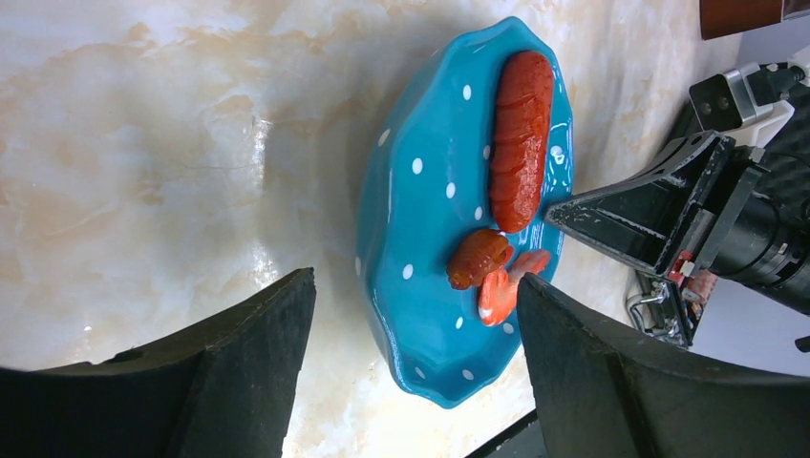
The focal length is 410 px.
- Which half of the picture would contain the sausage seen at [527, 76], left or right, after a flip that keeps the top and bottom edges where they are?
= left
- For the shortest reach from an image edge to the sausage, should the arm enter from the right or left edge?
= right
